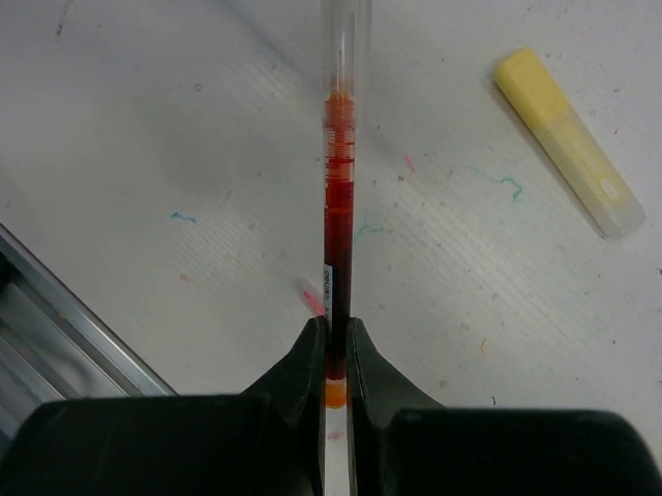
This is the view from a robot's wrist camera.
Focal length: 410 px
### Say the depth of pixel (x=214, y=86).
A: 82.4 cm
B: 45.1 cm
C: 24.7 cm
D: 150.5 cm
C: 24.7 cm

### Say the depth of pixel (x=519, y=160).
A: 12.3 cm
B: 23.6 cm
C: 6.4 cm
B: 23.6 cm

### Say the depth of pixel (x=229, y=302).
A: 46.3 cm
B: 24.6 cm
B: 24.6 cm

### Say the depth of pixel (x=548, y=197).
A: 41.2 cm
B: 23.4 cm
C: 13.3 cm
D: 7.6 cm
B: 23.4 cm

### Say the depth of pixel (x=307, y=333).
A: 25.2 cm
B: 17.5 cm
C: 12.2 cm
C: 12.2 cm

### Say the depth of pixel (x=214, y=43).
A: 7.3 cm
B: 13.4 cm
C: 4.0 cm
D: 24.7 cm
D: 24.7 cm

